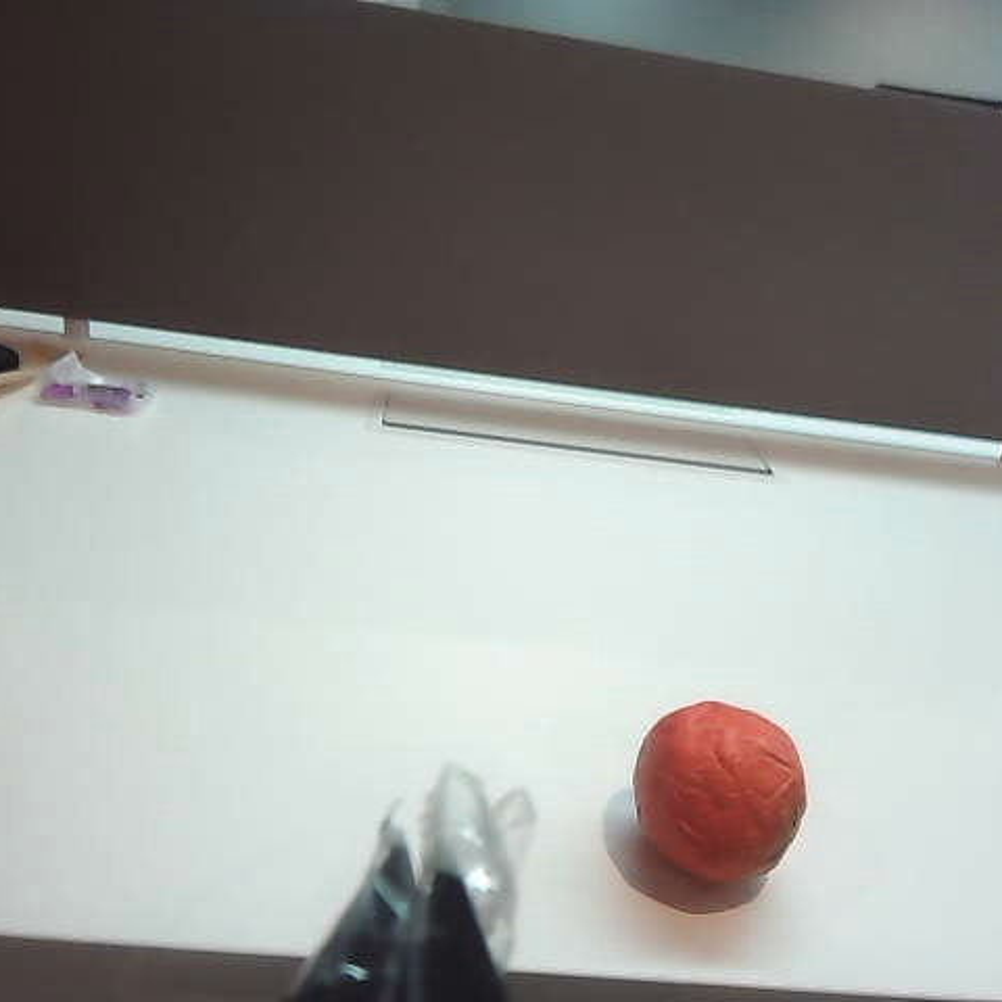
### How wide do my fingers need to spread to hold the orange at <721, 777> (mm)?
70

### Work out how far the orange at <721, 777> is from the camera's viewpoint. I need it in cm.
38.8

